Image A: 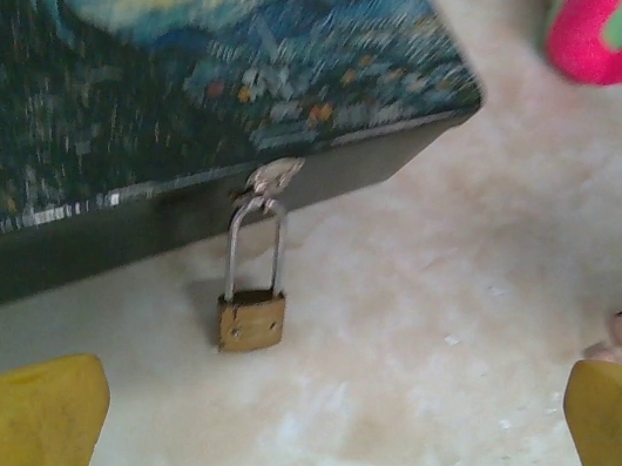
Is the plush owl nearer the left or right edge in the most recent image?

right

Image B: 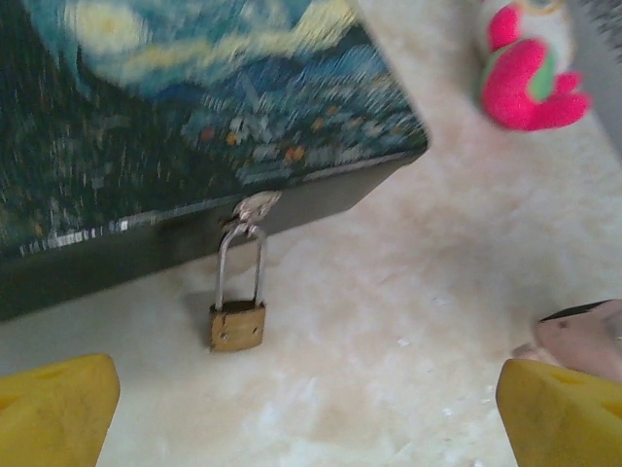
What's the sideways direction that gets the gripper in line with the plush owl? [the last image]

right

